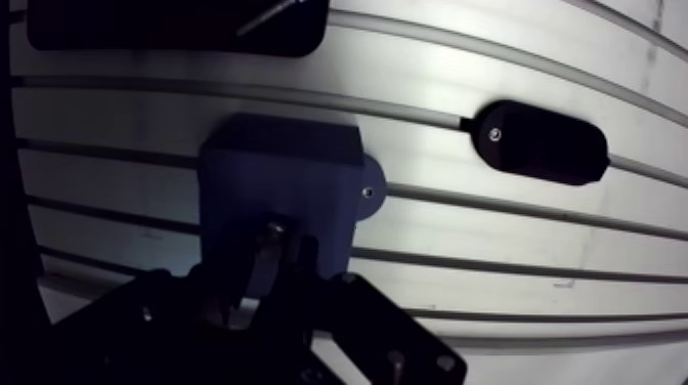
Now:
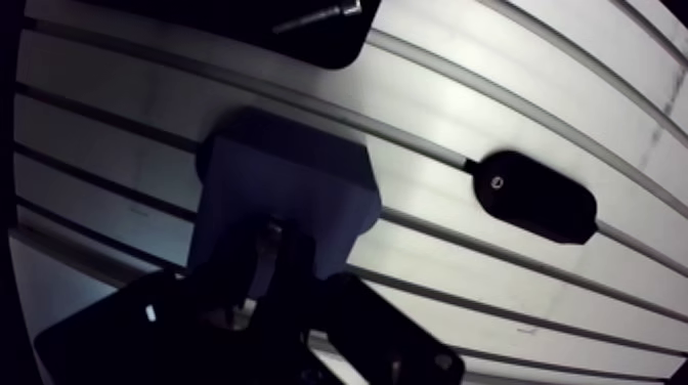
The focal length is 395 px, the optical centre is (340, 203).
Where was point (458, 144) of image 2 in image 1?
[448, 105]
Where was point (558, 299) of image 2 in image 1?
[590, 245]
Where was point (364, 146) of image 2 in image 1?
[356, 127]
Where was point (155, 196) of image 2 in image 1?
[165, 218]
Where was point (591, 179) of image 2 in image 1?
[593, 113]
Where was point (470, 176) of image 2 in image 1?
[467, 134]
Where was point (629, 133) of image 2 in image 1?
[622, 59]
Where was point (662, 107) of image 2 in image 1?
[651, 24]
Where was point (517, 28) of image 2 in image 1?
out of view
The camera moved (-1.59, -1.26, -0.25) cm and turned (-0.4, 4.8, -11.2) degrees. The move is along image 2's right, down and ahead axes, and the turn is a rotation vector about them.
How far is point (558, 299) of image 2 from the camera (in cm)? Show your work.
Match in image 1: (590, 245)
Lens distortion: too large to triangulate
Depth by eye ≈ 28.9 cm
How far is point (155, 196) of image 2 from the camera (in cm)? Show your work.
Match in image 1: (165, 218)
Lens distortion: too large to triangulate
Depth by eye ≈ 25.0 cm
